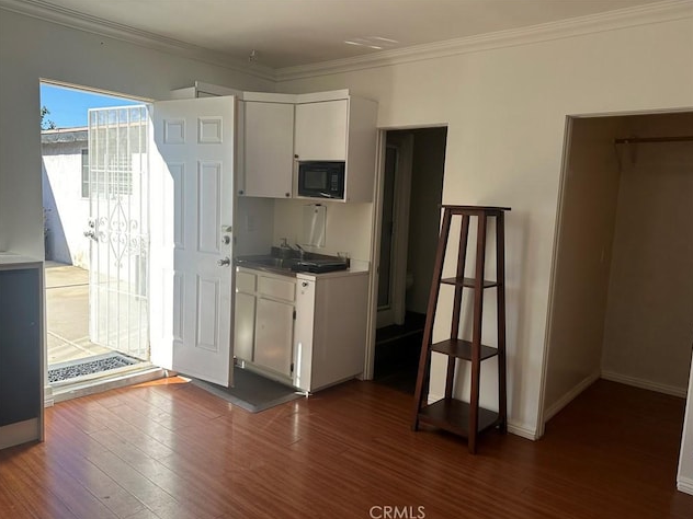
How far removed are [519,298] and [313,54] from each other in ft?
7.74

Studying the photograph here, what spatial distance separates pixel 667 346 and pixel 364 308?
2.55 metres

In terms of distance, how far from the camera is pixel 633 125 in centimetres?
423

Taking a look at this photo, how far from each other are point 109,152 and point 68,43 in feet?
3.51

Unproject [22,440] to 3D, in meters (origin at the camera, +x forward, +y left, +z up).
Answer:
(2.85, 1.83, -1.02)

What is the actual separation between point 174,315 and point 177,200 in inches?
34.1

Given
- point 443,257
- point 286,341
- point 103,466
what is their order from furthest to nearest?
point 286,341 → point 443,257 → point 103,466

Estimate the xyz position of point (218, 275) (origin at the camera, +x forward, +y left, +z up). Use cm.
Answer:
(356, 90, -11)

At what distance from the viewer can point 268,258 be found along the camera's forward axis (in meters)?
4.47

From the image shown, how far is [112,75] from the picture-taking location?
11.2 feet

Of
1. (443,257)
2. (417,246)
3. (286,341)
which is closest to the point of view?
(443,257)

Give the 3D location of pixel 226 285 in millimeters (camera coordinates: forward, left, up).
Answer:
(3528, 838, -180)

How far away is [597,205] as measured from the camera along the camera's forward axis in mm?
3930

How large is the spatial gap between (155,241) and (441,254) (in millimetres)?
2193

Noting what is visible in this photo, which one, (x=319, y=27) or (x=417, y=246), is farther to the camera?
(x=417, y=246)

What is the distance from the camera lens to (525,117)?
3.15 m

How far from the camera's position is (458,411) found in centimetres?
330

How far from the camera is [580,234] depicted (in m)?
3.68

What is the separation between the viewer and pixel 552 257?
3.09m

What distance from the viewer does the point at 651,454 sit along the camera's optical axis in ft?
10.2

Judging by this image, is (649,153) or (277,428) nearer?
(277,428)

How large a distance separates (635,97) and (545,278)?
3.67ft

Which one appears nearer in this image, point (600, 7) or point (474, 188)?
point (600, 7)
